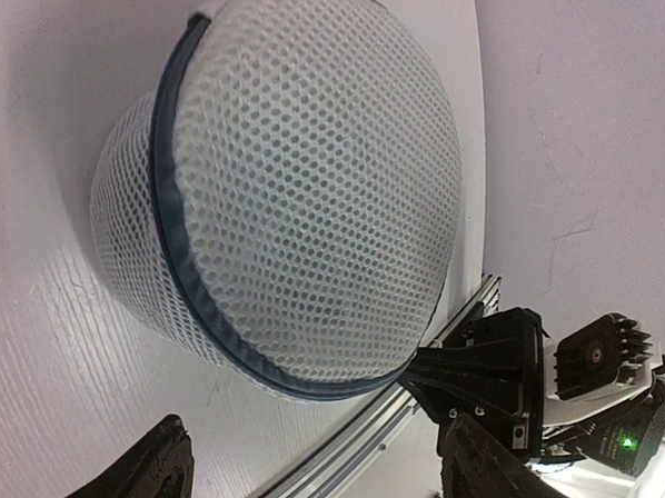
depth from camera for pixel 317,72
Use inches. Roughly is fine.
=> about 5 in
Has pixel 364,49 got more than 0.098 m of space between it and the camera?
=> yes
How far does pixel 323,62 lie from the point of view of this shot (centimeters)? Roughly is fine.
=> about 12 cm
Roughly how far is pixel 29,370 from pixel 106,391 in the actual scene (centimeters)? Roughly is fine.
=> about 5 cm
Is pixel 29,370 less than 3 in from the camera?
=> no
